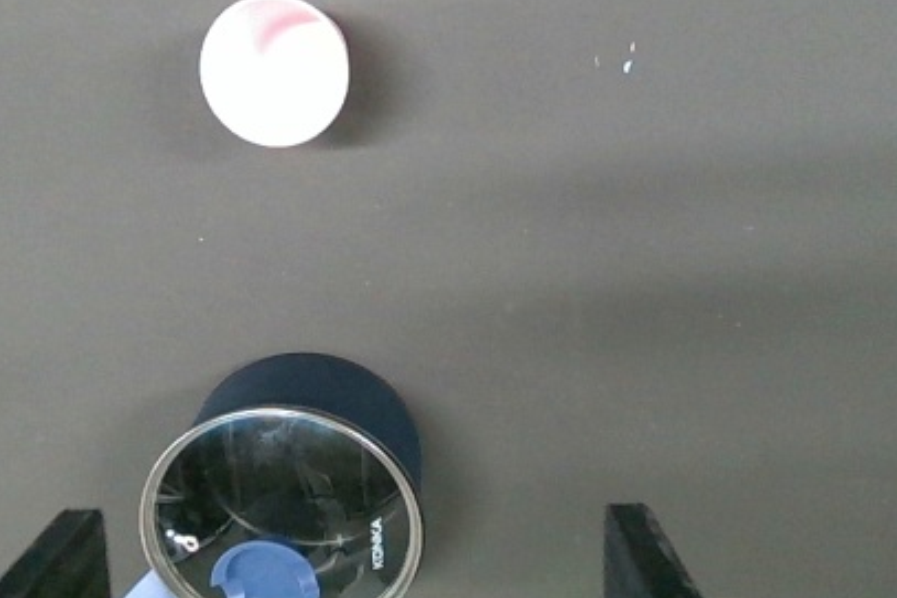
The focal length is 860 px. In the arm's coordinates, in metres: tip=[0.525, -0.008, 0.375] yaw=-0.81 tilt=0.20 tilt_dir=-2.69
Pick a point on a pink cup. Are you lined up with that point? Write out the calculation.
Pink cup: at (274, 69)
Spot straight below the gripper: (432, 171)
Offset right in the image ~ -0.078 m
Offset up in the image ~ 0.069 m
Image right, in the arm's axes = (cos(yaw), sin(yaw)) = (cos(-0.81), sin(-0.81)) = (0.689, -0.724)
Image up, in the arm's axes = (-sin(yaw), cos(yaw)) = (0.724, 0.689)
Move = offset right * image right + offset up * image up = -0.078 * (0.689, -0.724) + 0.069 * (0.724, 0.689) = (-0.004, 0.104) m
Goal = tip + move = (0.525, -0.008) + (-0.004, 0.104) = (0.521, 0.096) m
Distance to move = sqrt((-0.004)**2 + 0.104**2) = 0.104 m
Lined up (within 0.02 m)? 0.104 >= 0.02, so no
